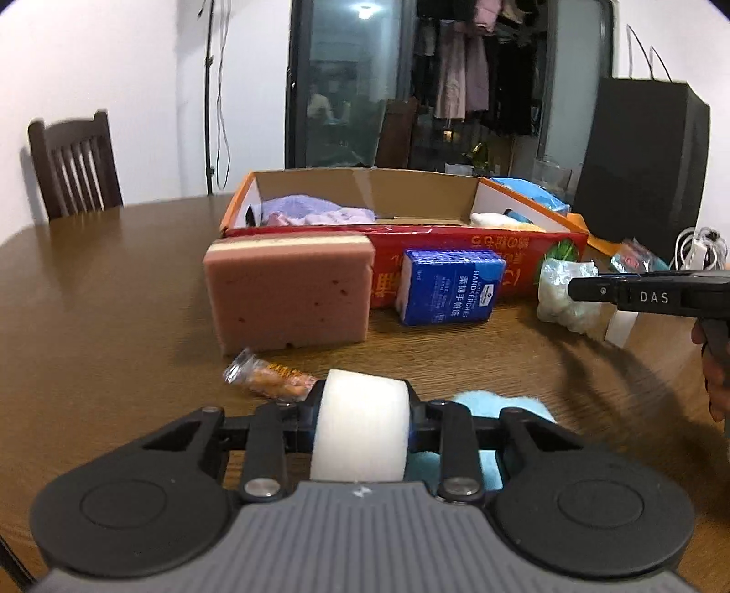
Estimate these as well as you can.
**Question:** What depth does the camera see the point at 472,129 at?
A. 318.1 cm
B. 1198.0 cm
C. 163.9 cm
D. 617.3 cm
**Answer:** A.

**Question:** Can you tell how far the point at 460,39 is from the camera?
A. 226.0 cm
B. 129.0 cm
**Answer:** A.

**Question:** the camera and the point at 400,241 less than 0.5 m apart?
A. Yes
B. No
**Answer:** A.

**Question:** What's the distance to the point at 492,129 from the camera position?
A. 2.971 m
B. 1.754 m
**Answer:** A.

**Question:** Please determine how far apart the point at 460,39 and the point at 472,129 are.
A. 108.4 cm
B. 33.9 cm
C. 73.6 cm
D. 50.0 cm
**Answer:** A.

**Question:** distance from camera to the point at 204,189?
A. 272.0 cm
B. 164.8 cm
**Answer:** B.

